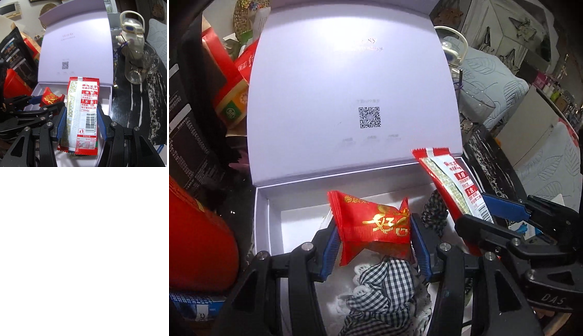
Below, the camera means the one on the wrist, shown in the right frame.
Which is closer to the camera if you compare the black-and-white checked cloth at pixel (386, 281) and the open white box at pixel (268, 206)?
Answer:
the black-and-white checked cloth
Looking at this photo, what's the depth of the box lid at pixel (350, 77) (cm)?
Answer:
12.1 cm
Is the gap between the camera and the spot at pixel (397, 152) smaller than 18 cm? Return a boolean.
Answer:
true
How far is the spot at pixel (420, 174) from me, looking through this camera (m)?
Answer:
0.172 m
